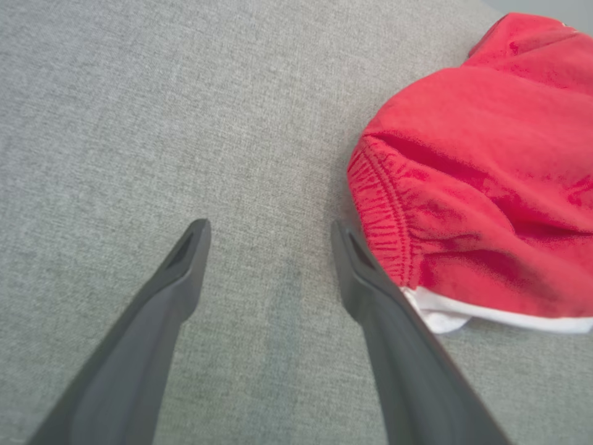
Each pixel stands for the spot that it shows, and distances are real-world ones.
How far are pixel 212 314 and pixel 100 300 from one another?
1.62 inches

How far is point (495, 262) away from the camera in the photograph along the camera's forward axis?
0.392 ft

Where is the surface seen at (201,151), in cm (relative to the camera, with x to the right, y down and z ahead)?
(-4.1, -3.2, 12.8)

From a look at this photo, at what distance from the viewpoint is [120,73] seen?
12.4 centimetres

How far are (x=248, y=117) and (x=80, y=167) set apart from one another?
0.076 m

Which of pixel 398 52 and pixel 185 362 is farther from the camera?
pixel 398 52

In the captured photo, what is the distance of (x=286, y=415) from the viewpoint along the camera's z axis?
4.66 inches

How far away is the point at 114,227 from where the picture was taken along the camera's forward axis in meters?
0.107

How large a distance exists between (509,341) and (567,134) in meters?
0.108

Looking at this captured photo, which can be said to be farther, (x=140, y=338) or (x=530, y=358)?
(x=530, y=358)

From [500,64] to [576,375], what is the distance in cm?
18.7

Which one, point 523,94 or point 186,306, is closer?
point 186,306

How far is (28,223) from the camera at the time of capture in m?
0.097

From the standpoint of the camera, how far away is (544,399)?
0.167m

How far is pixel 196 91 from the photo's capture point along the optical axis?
0.444ft

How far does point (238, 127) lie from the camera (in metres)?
0.138

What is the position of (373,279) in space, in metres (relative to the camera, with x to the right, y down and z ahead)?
(0.020, 0.014, 0.080)

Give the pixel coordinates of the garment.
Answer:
[497, 186]
